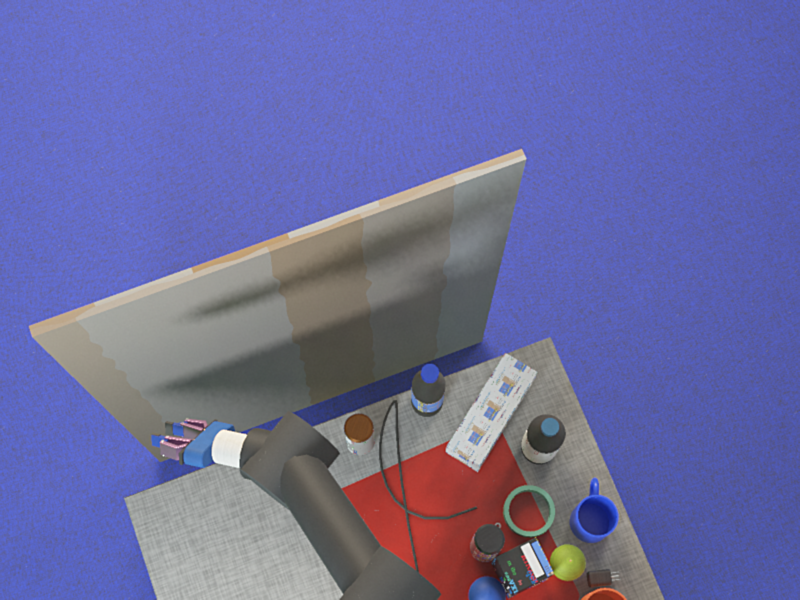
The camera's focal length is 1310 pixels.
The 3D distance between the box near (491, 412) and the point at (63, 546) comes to 1.36 m.
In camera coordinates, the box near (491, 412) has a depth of 2.38 m.
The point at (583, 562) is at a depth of 2.32 m.
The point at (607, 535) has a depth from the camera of 2.31 m.
